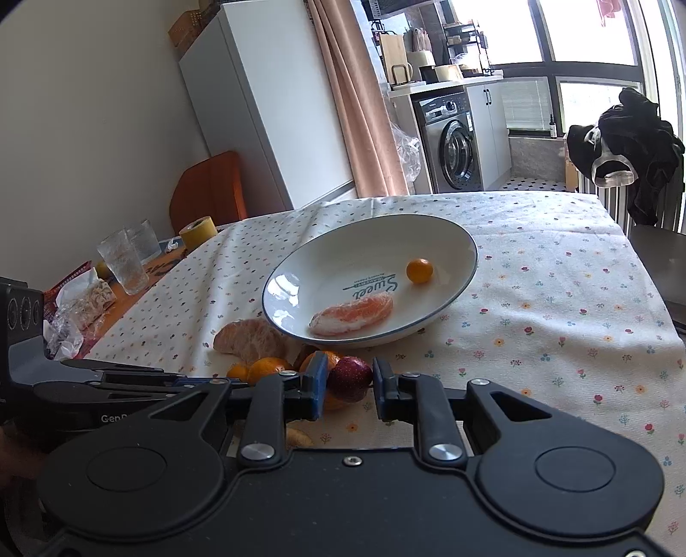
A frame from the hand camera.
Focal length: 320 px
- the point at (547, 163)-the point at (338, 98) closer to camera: the point at (338, 98)
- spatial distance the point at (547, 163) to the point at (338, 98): 2002 mm
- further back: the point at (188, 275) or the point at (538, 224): the point at (188, 275)
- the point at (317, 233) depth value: 476 mm
